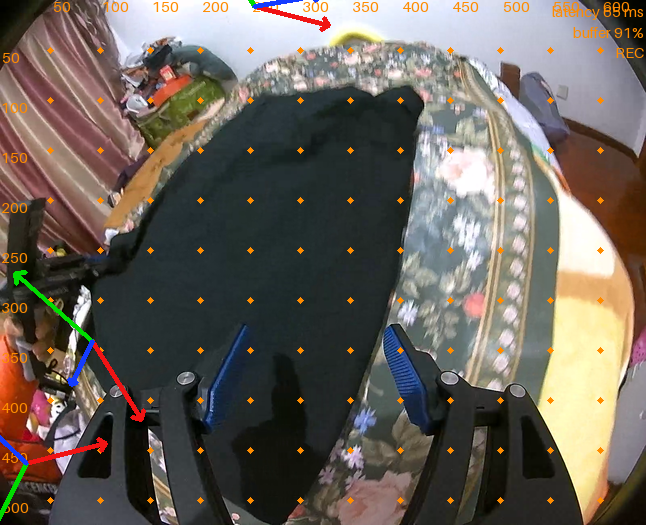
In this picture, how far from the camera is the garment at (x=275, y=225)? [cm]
20.1
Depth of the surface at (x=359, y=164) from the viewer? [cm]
20.4
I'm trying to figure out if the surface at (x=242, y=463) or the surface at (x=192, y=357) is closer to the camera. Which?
surface at (x=242, y=463)
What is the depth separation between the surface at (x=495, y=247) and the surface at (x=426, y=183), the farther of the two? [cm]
3.7
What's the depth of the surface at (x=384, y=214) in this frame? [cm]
18.2
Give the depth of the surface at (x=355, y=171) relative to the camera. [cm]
20.3
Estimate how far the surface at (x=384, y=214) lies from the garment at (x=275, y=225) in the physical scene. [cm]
8.7
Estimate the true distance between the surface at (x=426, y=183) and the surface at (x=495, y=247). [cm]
8.0
